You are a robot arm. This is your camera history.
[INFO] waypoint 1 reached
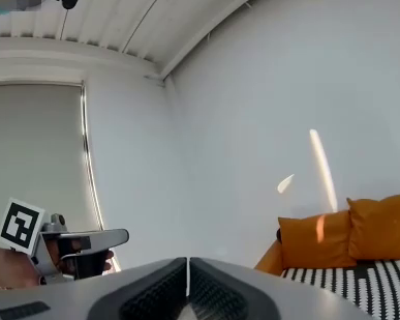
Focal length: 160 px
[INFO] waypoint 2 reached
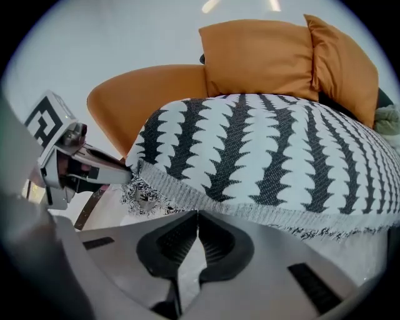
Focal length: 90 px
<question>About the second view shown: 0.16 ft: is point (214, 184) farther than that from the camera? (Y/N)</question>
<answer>Y.</answer>
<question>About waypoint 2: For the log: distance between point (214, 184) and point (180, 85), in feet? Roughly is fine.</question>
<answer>1 ft</answer>
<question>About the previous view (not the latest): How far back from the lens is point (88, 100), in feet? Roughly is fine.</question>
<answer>Maybe 4 ft.</answer>
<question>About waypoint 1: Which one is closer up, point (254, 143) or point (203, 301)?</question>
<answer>point (203, 301)</answer>
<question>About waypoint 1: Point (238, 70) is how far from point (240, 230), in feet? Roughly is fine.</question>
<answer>Around 5 ft.</answer>
